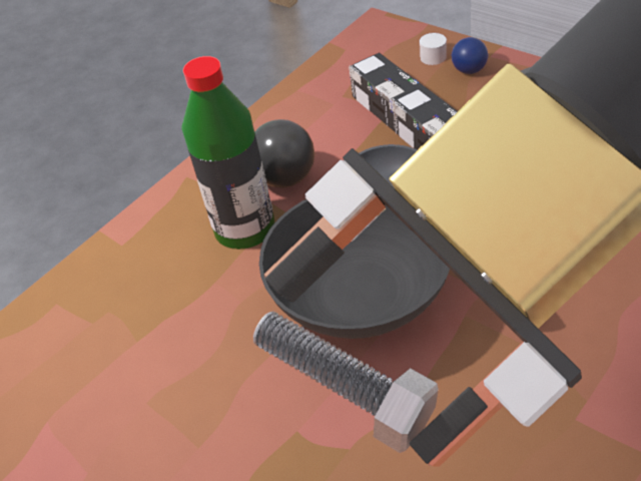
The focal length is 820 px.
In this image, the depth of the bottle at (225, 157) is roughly 27.3 inches.
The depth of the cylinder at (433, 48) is 36.4 inches.
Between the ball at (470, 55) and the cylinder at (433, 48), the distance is 2.0 inches.
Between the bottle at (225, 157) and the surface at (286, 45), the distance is 65.8 inches.
